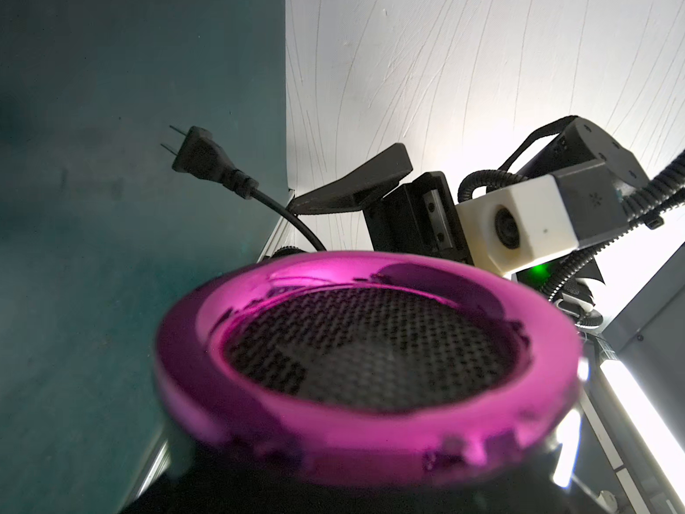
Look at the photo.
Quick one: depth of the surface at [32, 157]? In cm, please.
14.3 centimeters
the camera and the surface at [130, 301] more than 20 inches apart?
no
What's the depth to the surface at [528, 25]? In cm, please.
46.2 centimeters
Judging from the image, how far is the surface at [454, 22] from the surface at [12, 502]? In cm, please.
67.4 centimeters
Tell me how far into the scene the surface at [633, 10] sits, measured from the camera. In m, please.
0.433 meters
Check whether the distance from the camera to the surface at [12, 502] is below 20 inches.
yes
